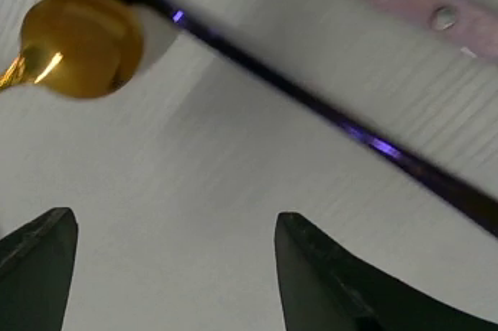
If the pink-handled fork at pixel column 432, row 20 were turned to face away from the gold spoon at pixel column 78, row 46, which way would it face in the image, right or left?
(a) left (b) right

b

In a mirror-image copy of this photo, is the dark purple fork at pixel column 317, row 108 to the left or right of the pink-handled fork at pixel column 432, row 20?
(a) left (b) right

b

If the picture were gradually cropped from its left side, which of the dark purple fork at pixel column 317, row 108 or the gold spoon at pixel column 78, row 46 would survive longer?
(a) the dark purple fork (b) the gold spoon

a

